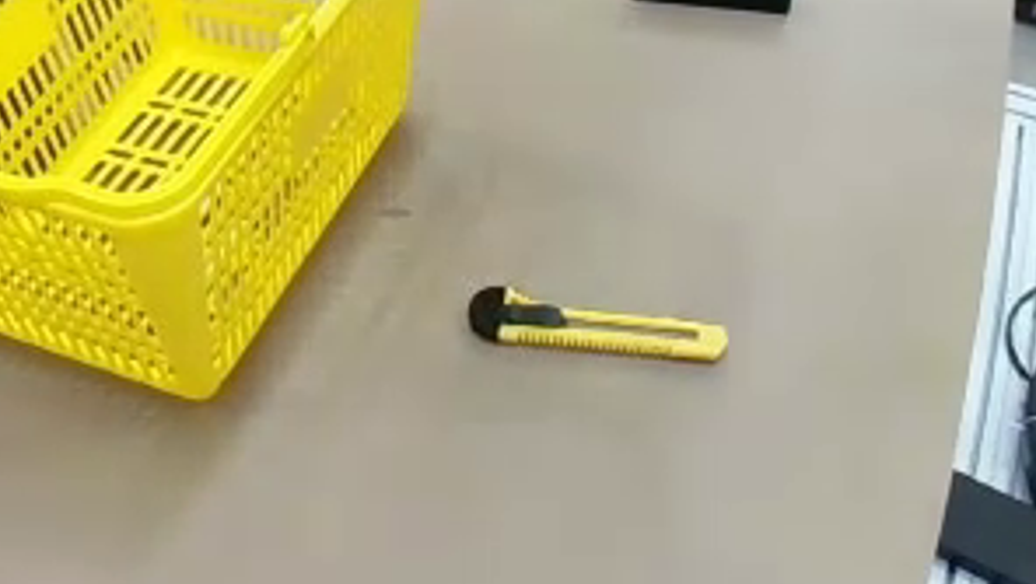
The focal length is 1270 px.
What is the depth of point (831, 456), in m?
0.63
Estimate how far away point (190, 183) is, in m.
0.54
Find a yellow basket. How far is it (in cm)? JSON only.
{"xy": [106, 113], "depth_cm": 84.3}
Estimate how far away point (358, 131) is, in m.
0.74
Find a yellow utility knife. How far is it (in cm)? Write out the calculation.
Location: (502, 316)
Endpoints: (469, 309), (724, 355)
Span in pixels = √((724 - 469)² + (355 - 309)²) = 259 px
Real span ≈ 14.4 cm
Distance from the camera = focal length · real span / span in pixels = 1270 · 14.4 / 259 = 70.6 cm
